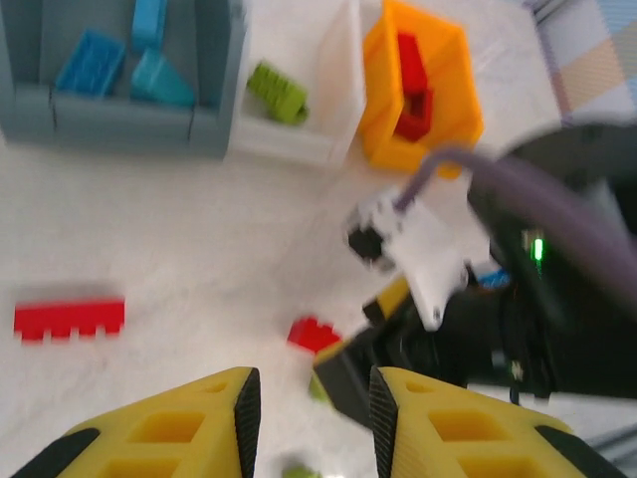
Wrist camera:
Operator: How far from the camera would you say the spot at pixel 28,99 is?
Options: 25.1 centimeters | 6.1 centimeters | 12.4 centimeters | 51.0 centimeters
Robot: 25.1 centimeters
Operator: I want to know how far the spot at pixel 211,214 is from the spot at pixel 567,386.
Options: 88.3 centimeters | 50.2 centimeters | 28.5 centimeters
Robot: 28.5 centimeters
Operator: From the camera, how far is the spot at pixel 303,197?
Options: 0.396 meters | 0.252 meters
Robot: 0.396 meters
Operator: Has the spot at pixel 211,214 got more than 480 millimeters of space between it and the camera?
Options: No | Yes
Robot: No
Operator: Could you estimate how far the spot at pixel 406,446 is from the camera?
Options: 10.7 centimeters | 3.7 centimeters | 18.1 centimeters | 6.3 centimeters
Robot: 6.3 centimeters
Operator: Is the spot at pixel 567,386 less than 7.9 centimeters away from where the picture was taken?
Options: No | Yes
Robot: No
